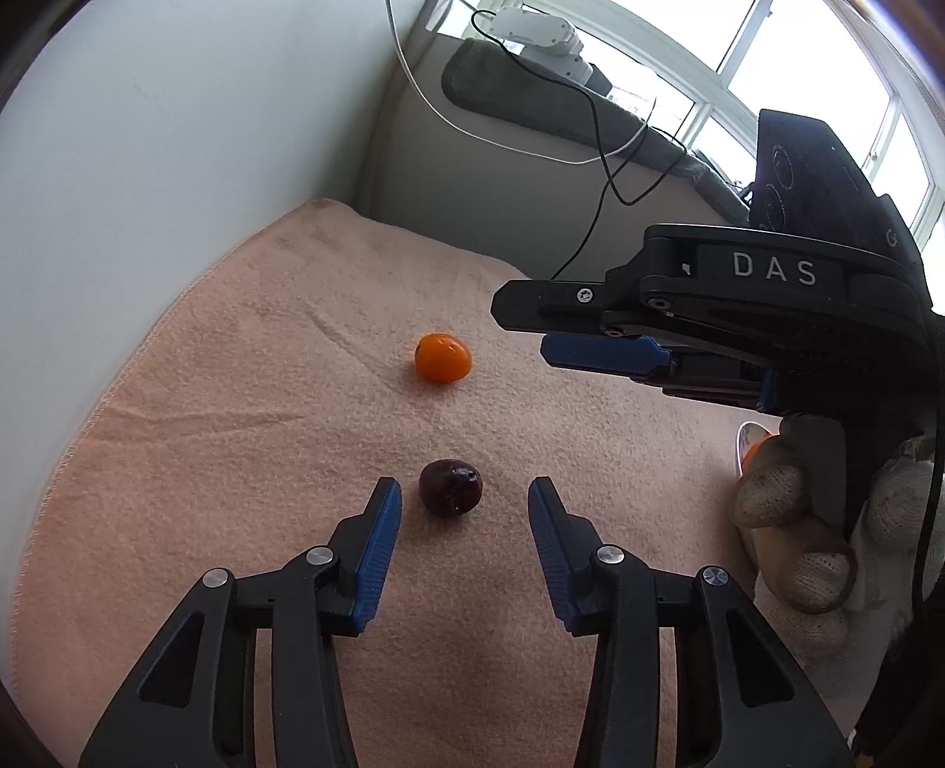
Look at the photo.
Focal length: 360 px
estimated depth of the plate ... 0.234 m
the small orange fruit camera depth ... 0.175 m
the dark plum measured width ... 0.024 m
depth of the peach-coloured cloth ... 0.129 m
